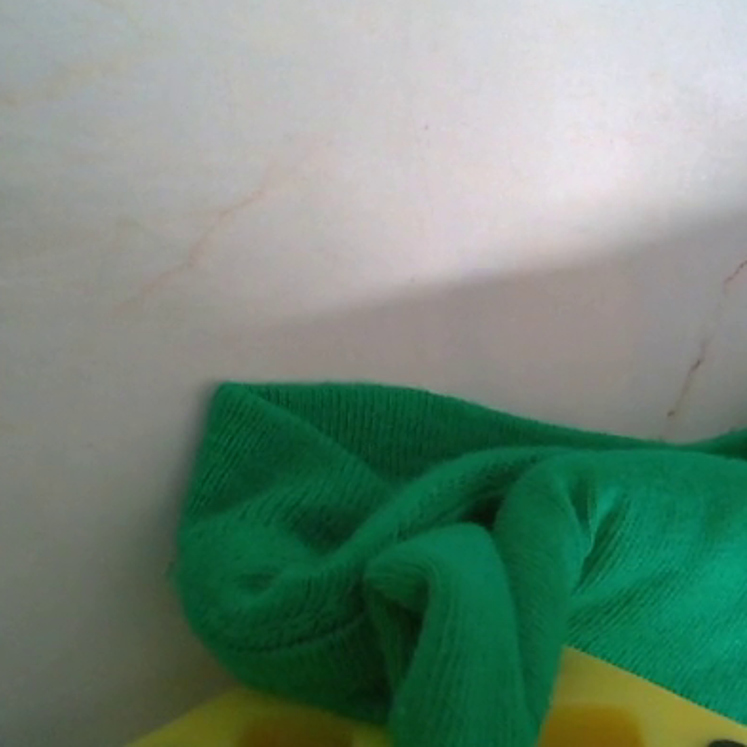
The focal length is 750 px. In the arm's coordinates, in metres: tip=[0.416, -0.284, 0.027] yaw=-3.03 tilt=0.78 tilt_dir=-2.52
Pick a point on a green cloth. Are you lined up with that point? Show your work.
Green cloth: at (400, 552)
Going straight down, the gripper lands at: (416, 652)
Error right in the picture ≈ -0.019 m
Error up in the picture ≈ 0.022 m
Picture right, in the arm's axes = (cos(yaw), sin(yaw)) = (cos(-3.03), sin(-3.03)) = (-0.994, -0.111)
Picture up, in the arm's axes = (-sin(yaw), cos(yaw)) = (0.111, -0.994)
Move = error right × picture right + error up × picture up = -0.019 × (-0.994, -0.111) + 0.022 × (0.111, -0.994) = (0.021, -0.020) m
Goal = tip + move = (0.416, -0.284) + (0.021, -0.020) = (0.437, -0.304) m
Length of the move = √(0.021² + (-0.020)²) = 0.029 m
Lined up (within 0.02 m)? 0.029 ≥ 0.02, so no
